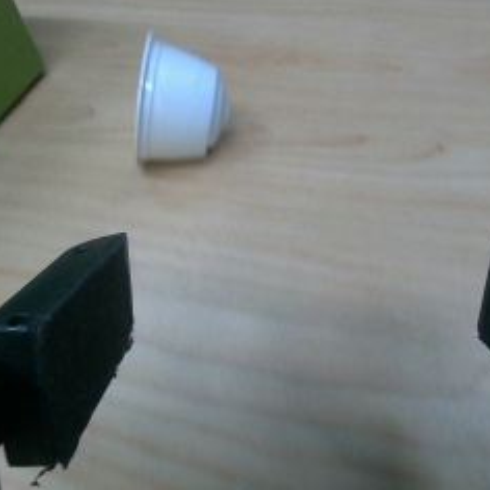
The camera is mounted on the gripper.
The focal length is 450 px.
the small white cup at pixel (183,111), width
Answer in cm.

The small white cup at pixel (183,111): about 3.4 cm.

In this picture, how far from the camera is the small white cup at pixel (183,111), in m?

I'd estimate 0.172 m.

